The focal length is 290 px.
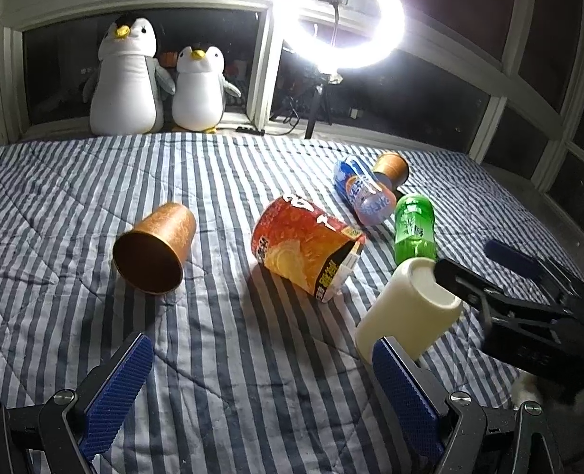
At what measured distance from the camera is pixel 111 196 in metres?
0.372

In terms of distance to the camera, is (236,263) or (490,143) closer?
(236,263)

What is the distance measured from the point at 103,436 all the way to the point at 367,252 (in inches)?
14.80

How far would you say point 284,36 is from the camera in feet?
1.761

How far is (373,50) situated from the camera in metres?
0.530

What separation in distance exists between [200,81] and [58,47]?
0.428 metres

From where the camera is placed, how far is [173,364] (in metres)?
0.216

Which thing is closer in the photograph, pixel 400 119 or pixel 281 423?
pixel 281 423

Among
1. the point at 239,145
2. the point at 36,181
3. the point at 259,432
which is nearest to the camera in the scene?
the point at 259,432

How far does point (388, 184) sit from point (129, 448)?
0.520 m

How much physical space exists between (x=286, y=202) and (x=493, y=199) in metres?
0.664

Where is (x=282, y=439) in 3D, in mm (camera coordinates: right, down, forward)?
(-4, 158, 190)

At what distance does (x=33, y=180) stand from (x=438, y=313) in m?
0.612

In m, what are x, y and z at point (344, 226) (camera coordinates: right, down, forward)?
(0.053, -0.011, 0.287)

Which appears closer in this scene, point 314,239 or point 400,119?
point 314,239

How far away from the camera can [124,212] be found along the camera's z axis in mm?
352

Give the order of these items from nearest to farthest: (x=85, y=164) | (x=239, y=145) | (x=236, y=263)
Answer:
(x=236, y=263) < (x=85, y=164) < (x=239, y=145)

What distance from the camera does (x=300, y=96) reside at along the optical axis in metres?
0.695

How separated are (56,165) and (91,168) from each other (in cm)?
8.7

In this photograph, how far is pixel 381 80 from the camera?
768 millimetres

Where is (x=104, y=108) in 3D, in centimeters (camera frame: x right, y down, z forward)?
(-39.3, -28.5, 48.9)

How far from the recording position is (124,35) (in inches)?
16.17

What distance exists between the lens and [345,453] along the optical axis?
7.45 inches
